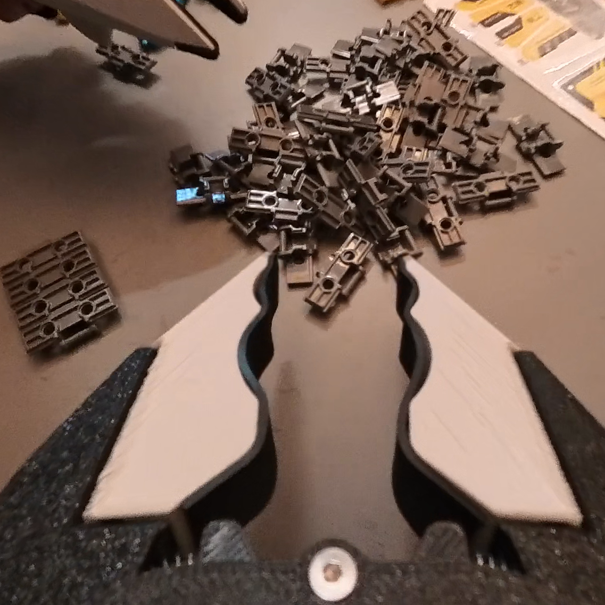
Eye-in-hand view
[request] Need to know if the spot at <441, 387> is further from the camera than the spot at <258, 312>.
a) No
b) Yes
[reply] a) No
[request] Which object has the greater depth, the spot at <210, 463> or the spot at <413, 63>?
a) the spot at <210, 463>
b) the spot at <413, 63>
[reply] b) the spot at <413, 63>
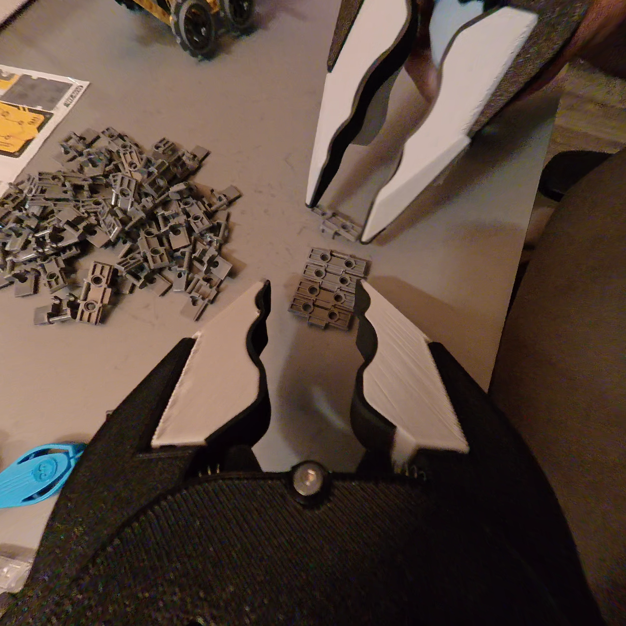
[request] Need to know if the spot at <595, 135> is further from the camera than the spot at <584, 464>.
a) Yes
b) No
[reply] a) Yes
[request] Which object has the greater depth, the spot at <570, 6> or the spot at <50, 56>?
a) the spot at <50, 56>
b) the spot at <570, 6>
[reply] a) the spot at <50, 56>
